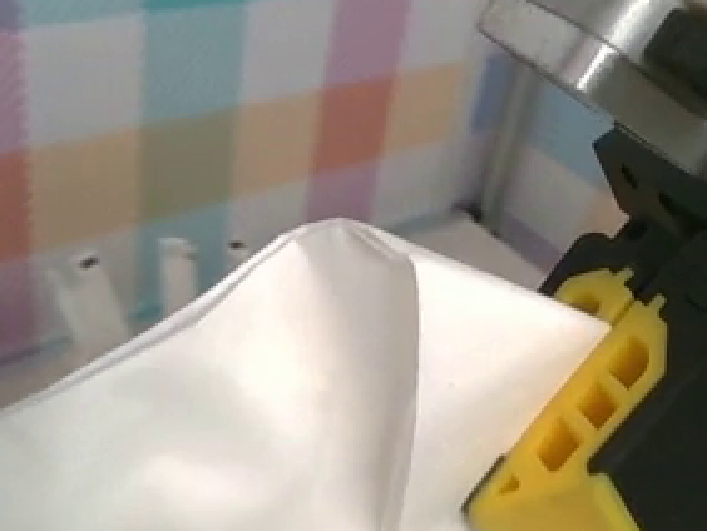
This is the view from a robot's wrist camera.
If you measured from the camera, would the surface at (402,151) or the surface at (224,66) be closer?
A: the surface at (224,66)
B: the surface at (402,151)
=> A: the surface at (224,66)
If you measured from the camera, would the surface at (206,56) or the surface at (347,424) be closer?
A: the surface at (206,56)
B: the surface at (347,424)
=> B: the surface at (347,424)
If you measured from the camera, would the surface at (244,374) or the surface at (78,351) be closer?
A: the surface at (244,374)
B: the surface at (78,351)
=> A: the surface at (244,374)
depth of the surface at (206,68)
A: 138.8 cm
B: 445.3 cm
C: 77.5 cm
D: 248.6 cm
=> C: 77.5 cm
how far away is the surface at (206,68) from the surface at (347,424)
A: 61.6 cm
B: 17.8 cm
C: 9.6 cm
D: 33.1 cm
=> A: 61.6 cm
